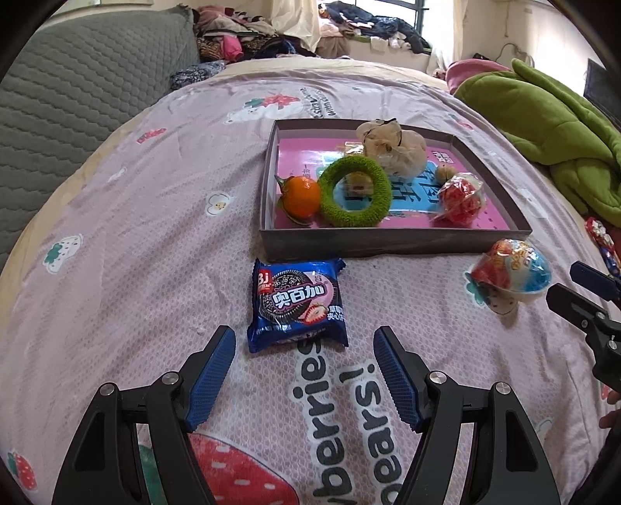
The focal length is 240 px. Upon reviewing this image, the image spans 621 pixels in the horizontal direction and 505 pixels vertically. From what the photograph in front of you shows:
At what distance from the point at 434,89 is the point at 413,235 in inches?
30.02

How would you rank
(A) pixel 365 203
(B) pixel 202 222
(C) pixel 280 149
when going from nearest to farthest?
(B) pixel 202 222, (A) pixel 365 203, (C) pixel 280 149

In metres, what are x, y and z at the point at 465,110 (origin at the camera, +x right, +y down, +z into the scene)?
(0.445, -0.435, 0.453)

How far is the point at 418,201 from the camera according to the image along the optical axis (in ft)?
0.78

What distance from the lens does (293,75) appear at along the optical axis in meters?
0.58

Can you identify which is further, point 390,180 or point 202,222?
point 390,180

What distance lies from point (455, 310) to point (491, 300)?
0.148ft

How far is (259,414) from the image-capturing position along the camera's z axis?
0.408ft

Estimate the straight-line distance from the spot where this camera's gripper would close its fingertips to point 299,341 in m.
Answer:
0.03

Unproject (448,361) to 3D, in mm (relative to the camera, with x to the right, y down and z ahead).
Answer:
(98, 66, 136)

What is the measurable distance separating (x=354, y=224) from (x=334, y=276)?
5.6cm

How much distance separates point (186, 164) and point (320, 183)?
19.8cm

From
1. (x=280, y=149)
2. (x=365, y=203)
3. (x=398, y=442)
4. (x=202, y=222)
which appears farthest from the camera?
(x=280, y=149)

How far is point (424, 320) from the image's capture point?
0.16 m

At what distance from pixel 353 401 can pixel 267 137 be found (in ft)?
1.12

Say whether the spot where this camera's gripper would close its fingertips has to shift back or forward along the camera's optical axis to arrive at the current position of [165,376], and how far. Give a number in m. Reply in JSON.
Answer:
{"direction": "back", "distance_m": 0.061}

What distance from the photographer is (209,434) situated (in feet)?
0.36

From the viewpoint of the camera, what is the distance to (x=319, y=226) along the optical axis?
8.43 inches

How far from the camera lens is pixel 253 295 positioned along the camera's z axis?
15.8cm

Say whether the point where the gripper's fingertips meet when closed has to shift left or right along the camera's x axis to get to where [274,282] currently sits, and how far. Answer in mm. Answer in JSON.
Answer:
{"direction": "left", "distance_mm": 21}

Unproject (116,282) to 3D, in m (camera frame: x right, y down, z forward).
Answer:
(-0.173, 0.015, 0.168)

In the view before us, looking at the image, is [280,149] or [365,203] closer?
[365,203]

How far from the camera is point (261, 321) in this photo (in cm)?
14.4

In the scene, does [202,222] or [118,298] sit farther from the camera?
[202,222]

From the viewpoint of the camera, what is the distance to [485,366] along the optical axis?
0.418 feet

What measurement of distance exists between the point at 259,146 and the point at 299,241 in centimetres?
19.8

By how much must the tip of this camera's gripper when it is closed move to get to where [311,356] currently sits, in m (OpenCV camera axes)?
(0.003, 0.024, 0.019)
